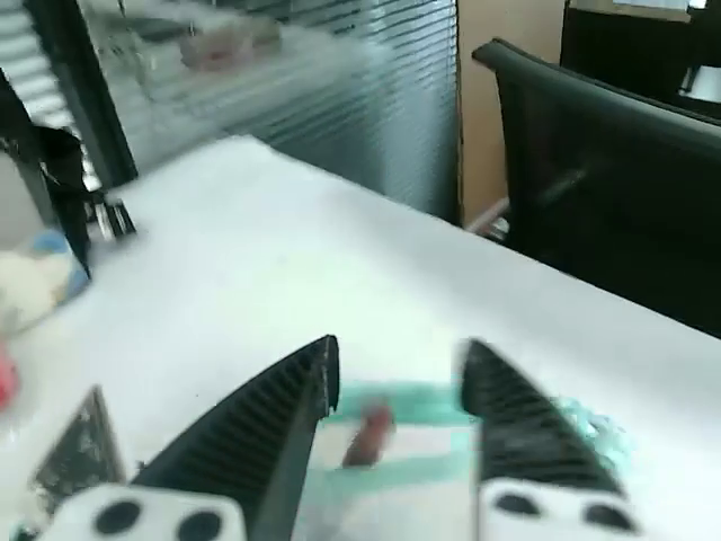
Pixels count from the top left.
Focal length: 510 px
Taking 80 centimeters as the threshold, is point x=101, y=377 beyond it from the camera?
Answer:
No
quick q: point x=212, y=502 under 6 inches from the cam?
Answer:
Yes
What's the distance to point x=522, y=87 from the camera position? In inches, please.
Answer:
19.5
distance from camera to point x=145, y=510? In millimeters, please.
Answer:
74
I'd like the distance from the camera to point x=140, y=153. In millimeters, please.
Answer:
721
